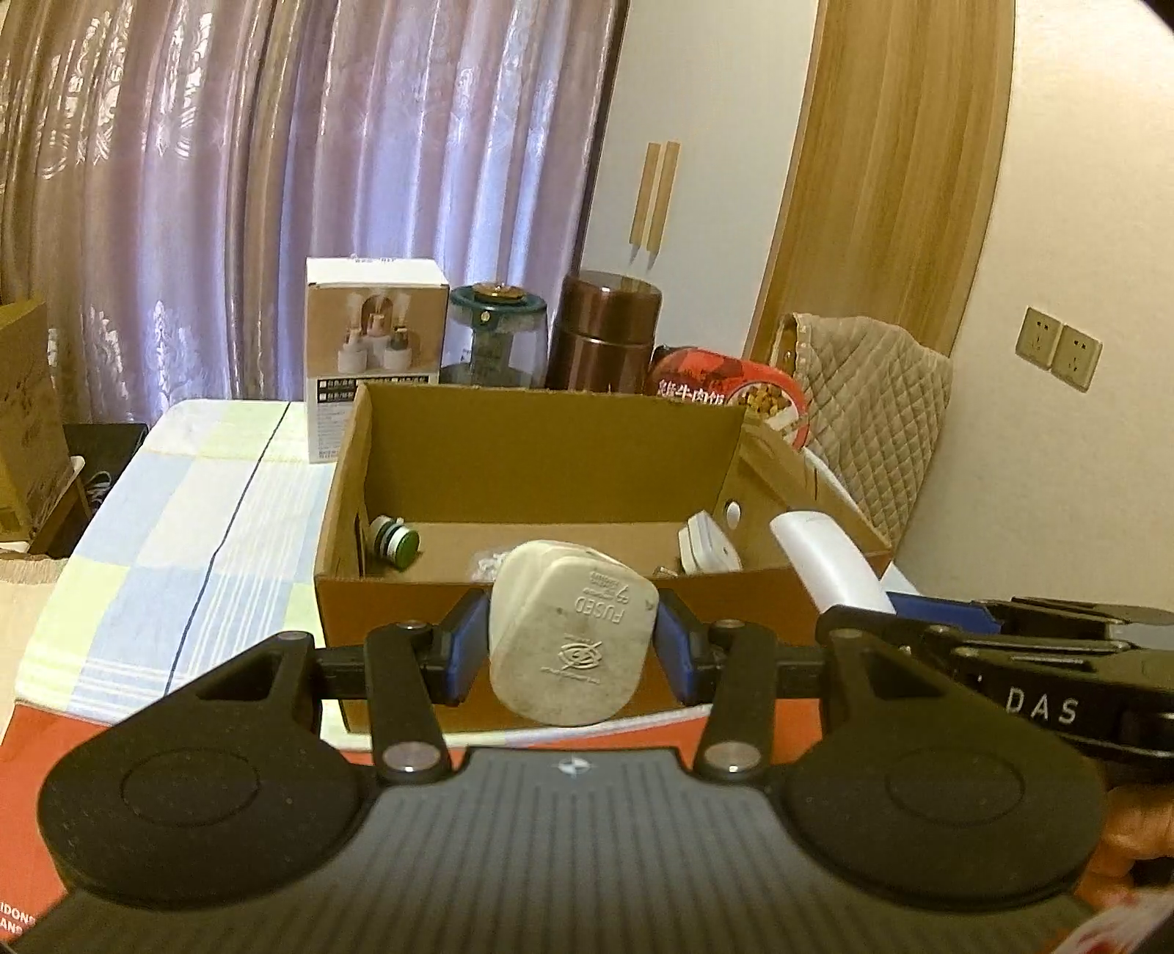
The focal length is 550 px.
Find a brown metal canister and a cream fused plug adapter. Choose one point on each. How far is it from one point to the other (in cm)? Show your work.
Brown metal canister: pixel (605, 326), depth: about 54.8 cm
Cream fused plug adapter: pixel (572, 617), depth: about 13.5 cm
Offset in the image plane: about 18.5 cm
Depth offset = 54.8 - 13.5 = 41.3 cm
Straight-line distance = sqrt(offset in the image plane^2 + depth offset^2) = sqrt(18.5^2 + 41.3^2) = 45.3 cm
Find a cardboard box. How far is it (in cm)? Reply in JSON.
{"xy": [486, 468], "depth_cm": 44.1}
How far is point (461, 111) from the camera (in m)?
1.12
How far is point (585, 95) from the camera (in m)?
1.16
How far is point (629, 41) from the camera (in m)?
1.04
